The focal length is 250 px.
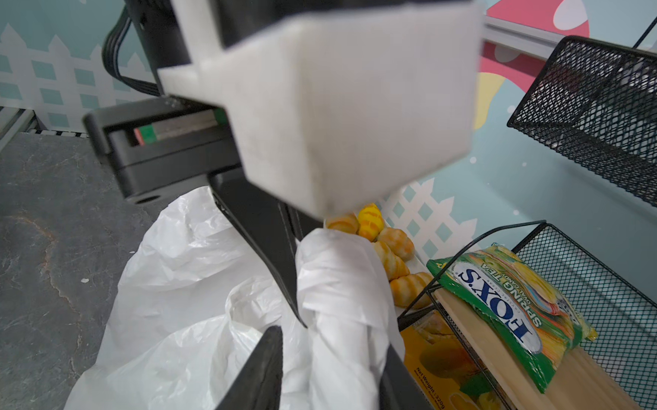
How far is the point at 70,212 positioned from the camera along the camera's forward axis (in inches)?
15.04

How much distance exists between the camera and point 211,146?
0.088 meters

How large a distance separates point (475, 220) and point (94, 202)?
67.4 centimetres

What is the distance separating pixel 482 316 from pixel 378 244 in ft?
0.797

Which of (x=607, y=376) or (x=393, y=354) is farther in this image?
(x=607, y=376)

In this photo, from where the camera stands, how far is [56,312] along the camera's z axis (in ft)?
0.954

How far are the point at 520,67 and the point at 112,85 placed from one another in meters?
0.804

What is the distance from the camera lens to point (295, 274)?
0.114 meters

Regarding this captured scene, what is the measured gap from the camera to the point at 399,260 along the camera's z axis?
1.632ft

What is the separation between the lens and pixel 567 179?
0.370 m

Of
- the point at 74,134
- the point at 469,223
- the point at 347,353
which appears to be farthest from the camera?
the point at 74,134

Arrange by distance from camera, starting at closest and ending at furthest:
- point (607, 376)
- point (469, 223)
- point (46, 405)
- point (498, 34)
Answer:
point (46, 405), point (607, 376), point (498, 34), point (469, 223)

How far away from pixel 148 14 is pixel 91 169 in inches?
20.06

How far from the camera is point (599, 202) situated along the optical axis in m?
0.344

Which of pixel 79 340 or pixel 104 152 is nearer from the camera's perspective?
pixel 104 152

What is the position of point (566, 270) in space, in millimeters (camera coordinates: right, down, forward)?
(348, 90, 373)

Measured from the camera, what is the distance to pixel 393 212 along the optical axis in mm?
657

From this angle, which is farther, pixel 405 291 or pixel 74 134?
pixel 74 134

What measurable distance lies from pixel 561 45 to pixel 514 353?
0.872ft

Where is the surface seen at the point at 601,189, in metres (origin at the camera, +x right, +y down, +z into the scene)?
(0.367, -0.020, 0.342)

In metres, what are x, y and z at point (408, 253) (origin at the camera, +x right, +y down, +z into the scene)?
(0.167, 0.094, 0.528)

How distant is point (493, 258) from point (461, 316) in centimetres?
8.9

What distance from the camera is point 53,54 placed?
47.4 cm
